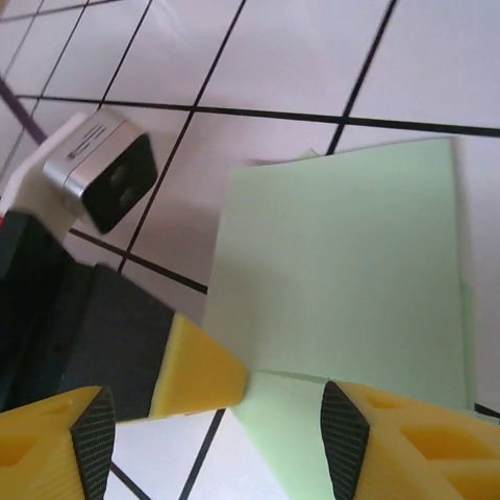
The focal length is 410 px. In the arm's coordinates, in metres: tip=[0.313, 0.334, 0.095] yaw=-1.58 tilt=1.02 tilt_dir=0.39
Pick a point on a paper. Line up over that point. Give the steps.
Paper: pixel (335, 280)
Spot straight below the gripper: (336, 419)
Error right in the picture ≈ 0.008 m
Error up in the picture ≈ 0.055 m
Picture right, in the arm's axes = (cos(yaw), sin(yaw)) = (cos(-1.58), sin(-1.58)) = (-0.009, -1.000)
Picture up, in the arm's axes = (-sin(yaw), cos(yaw)) = (1.000, -0.009)
Move = error right × picture right + error up × picture up = 0.008 × (-0.009, -1.000) + 0.055 × (1.000, -0.009) = (0.055, -0.008) m
Target = tip + move = (0.313, 0.334) + (0.055, -0.008) = (0.368, 0.326) m
Length of the move = √(0.055² + (-0.008)²) = 0.056 m
Lined up to begin with (within 0.02 m)? 0.056 ≥ 0.02, so no
